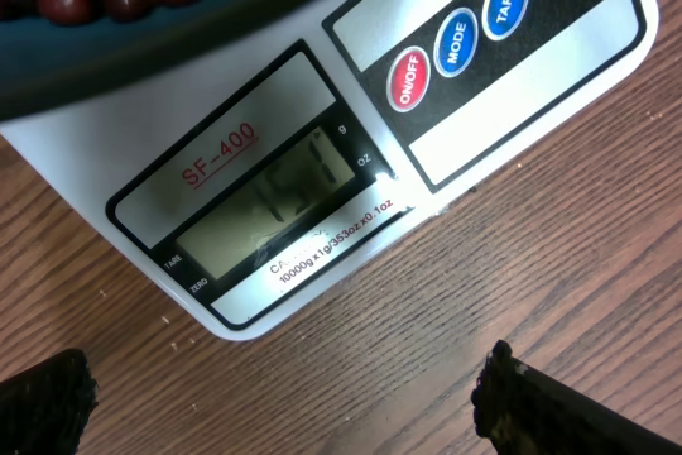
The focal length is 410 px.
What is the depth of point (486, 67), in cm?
10.6
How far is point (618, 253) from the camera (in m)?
0.143
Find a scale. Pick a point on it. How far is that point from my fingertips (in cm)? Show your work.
Where the fingertips would meet: at (289, 374), depth ≈ 9.5 cm
Scale: at (254, 168), depth ≈ 11.0 cm
Ahead = object depth - fingertip depth = 11.0 - 9.5 = 1.5 cm
Right of the fingertips ≈ -0.9 cm
Down from the fingertips ≈ -5.0 cm
Total distance = √(ahead² + right² + down²) = √(1.5² + (-0.9)² + (-5.0)²) = 5.3 cm
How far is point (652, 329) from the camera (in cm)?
15.4
